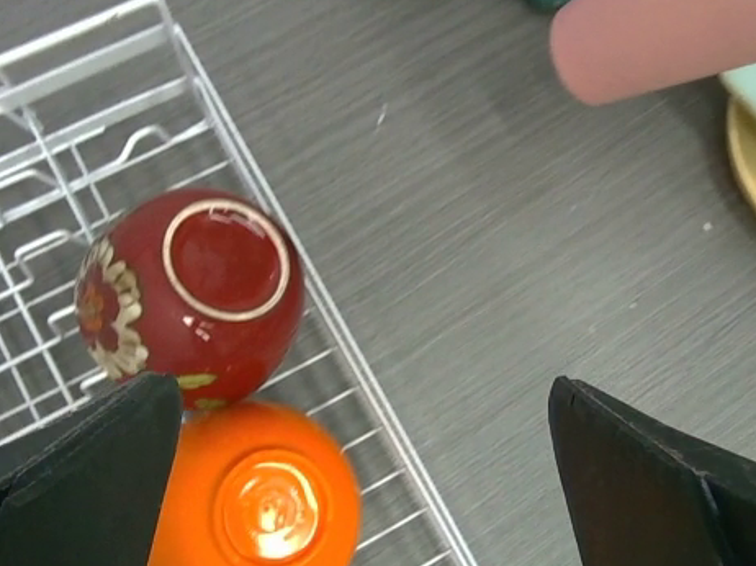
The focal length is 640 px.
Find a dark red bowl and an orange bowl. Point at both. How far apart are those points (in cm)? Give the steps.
Dark red bowl: at (189, 293), depth: about 27.7 cm
Orange bowl: at (257, 527), depth: about 28.5 cm
Offset across the image: about 10.7 cm
Depth offset = 28.5 - 27.7 = 0.8 cm
Total distance = sqrt(offset across the image^2 + depth offset^2) = sqrt(10.7^2 + 0.8^2) = 10.7 cm
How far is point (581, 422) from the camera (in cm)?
12.8
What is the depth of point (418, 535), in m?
0.40
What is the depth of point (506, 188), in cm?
44.2
